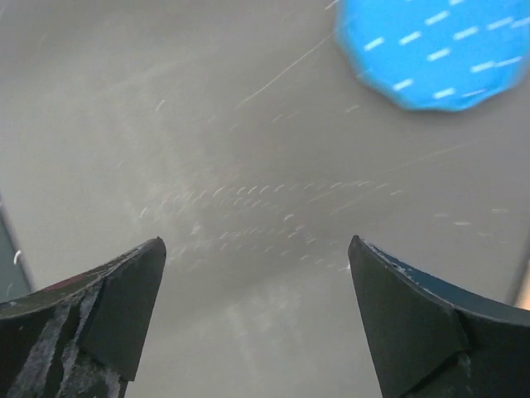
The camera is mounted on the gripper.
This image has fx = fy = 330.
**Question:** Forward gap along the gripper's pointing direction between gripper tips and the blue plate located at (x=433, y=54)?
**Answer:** 0.245 m.

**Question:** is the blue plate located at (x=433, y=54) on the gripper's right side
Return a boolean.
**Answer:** True

